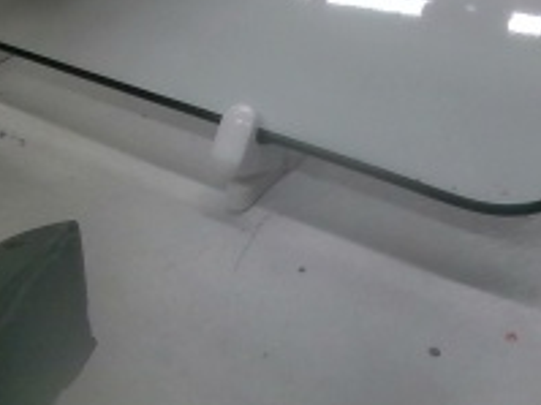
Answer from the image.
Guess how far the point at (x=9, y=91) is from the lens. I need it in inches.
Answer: About 10.6 in.
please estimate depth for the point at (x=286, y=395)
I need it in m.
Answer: It's 0.149 m away.
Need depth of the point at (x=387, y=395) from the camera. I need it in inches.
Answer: Close to 5.8 in.
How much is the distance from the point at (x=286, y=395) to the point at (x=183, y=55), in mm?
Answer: Roughly 116 mm.
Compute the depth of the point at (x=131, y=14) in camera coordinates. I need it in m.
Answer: Looks like 0.211 m.
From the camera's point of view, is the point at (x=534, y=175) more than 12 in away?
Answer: Nope
